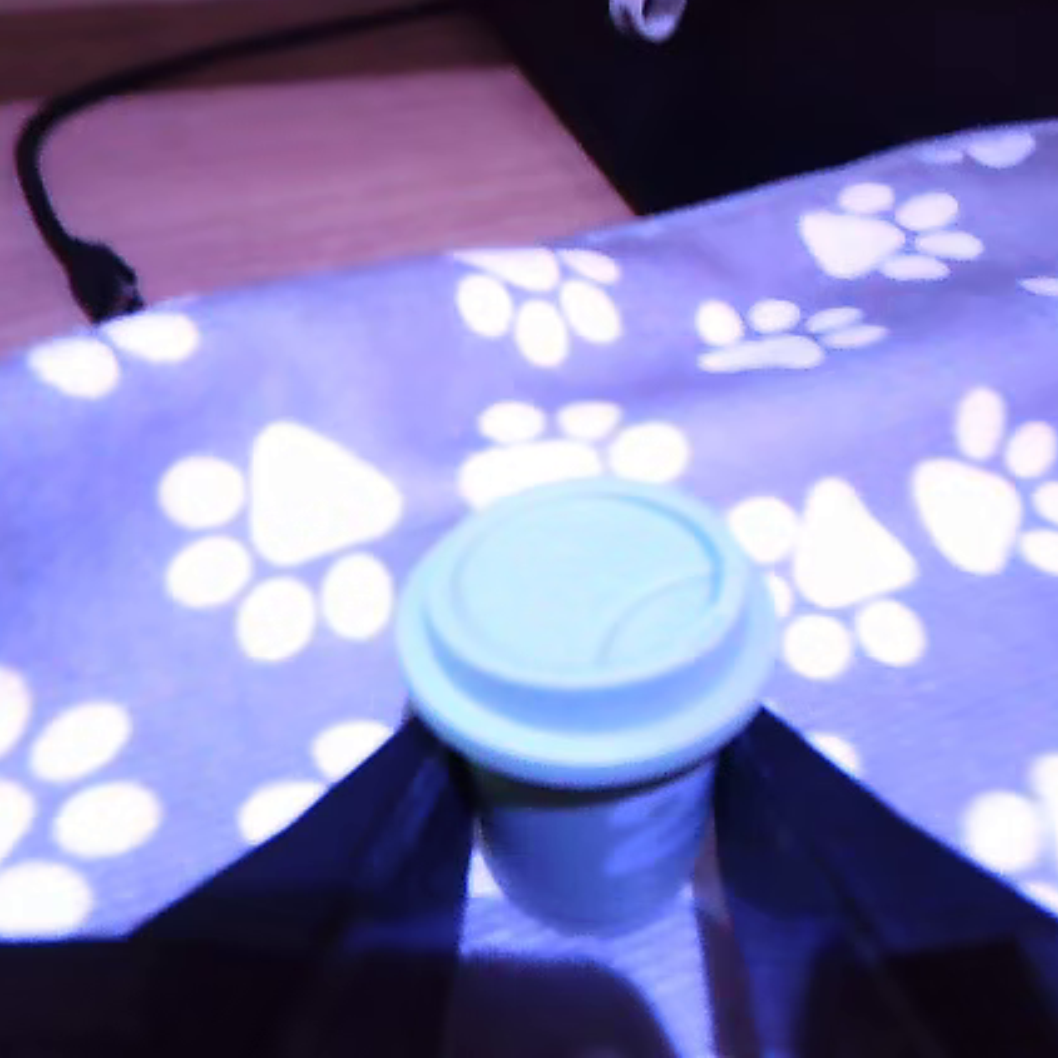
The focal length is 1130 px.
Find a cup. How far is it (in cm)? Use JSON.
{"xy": [587, 630], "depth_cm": 10.1}
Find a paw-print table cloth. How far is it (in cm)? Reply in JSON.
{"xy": [994, 387], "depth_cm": 18.3}
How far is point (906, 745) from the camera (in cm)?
14.6
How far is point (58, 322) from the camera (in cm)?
20.7
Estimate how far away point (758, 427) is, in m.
0.171
